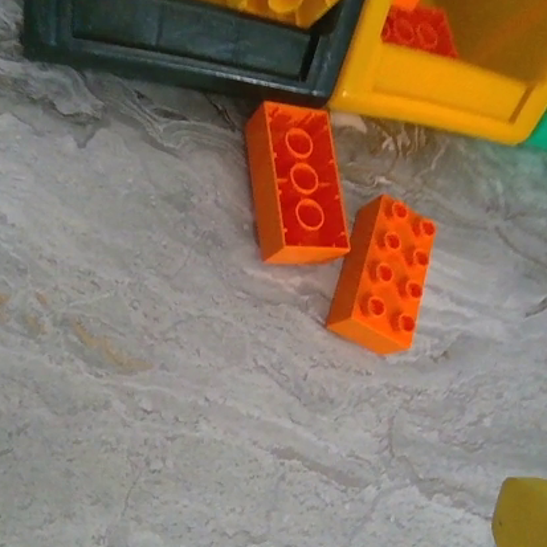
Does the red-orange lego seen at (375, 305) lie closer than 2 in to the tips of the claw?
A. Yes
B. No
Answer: B. No
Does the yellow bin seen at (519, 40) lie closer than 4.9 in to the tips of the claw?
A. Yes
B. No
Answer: B. No
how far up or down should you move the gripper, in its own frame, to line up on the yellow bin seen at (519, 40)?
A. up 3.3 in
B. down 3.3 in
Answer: A. up 3.3 in
